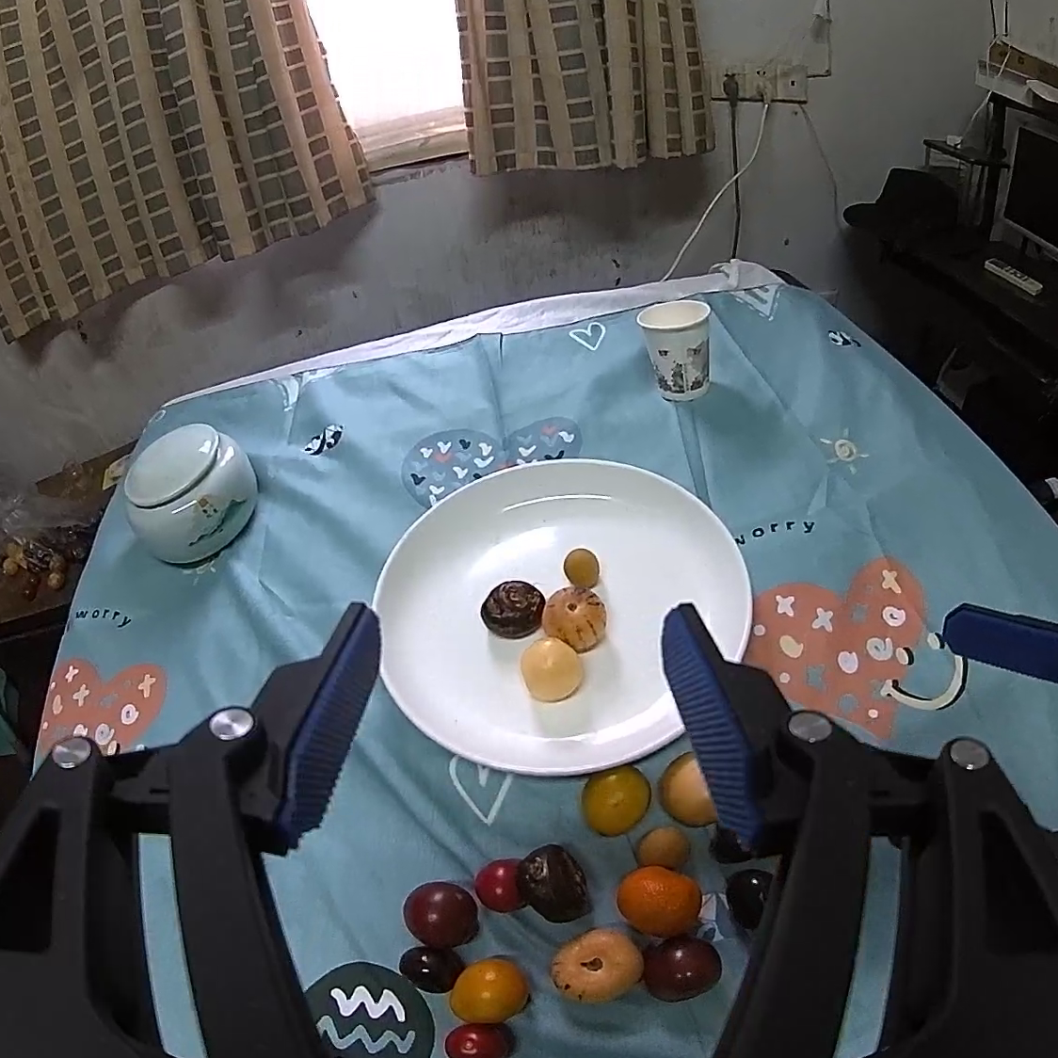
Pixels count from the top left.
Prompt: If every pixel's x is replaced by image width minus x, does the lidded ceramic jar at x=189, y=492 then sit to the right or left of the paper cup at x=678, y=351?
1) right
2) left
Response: 1

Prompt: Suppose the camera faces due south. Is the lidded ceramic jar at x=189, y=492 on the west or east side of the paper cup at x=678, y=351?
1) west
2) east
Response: 2

